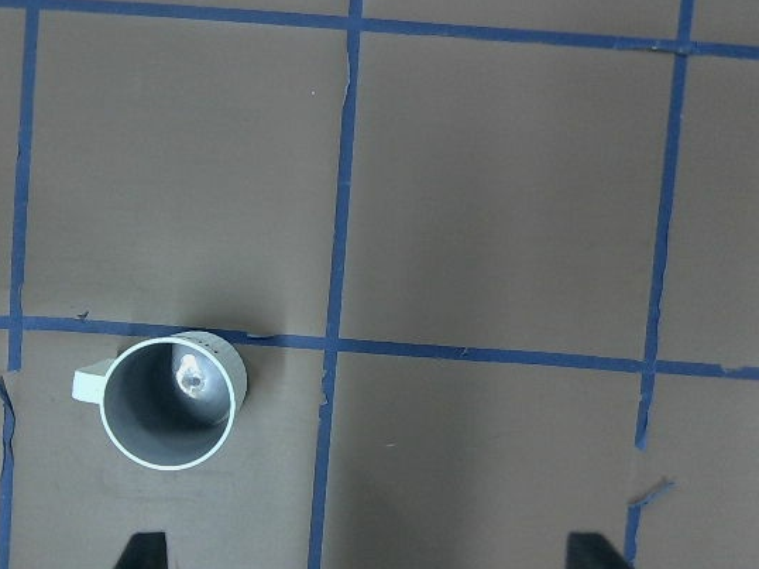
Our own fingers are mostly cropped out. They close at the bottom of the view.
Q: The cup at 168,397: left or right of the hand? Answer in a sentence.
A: Compared with the jaws, the cup at 168,397 is off to the left.
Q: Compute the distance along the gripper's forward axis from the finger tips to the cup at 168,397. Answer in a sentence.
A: The approach depth from the fingertips to the cup at 168,397 is about 33.4 centimeters.
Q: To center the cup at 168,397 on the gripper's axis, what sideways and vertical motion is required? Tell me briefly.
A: The gripper should go 12.4 centimeters left and 4.4 centimeters down.
